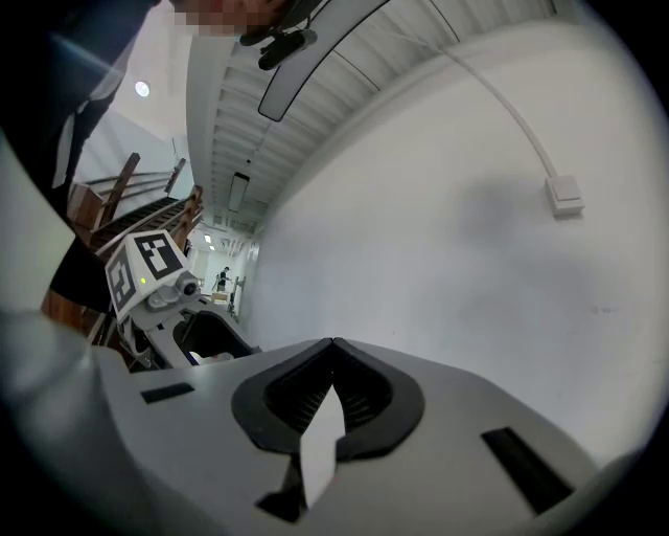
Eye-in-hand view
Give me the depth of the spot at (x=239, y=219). Roughly 3.153 meters.
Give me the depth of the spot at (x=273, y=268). Roughly 1.651 meters.
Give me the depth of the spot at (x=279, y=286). Roughly 1.398 meters.
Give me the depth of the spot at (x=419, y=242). Roughly 0.480 meters.
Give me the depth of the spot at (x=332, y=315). Roughly 0.748 meters.
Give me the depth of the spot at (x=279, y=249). Roughly 1.606 meters.
